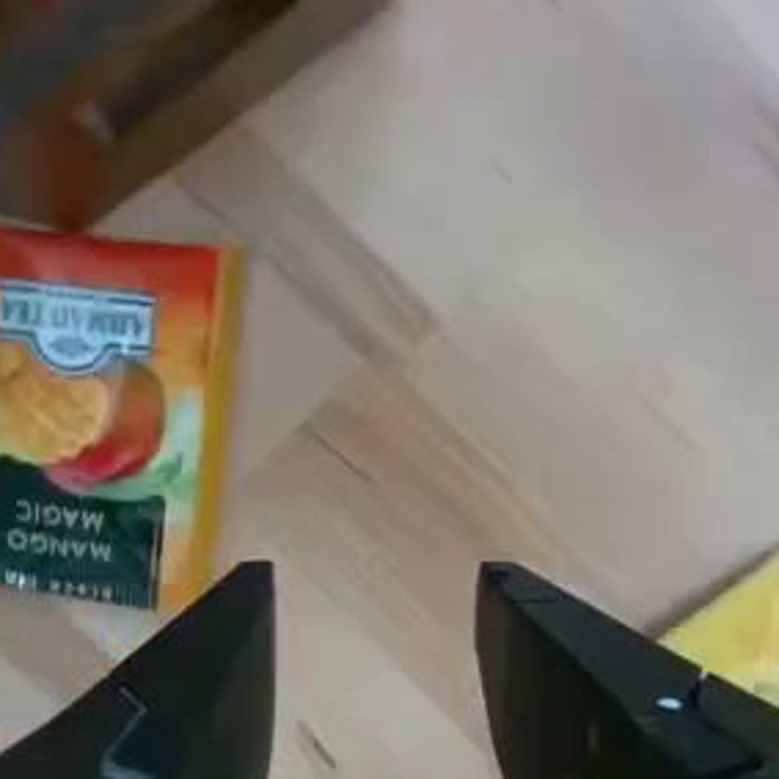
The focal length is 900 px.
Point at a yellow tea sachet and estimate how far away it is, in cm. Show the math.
Pixel: (78, 323)
Edges: (57, 593), (91, 237)
Span in the image = √((91 − 57)² + (593 − 237)²) = 358 px
Real span ≈ 7.5 cm
Depth = focal length × real span / span in the image = 900 × 7.5 / 358 = 18.9 cm
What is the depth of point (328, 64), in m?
0.174
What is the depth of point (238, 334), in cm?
18.3
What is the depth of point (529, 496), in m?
0.183
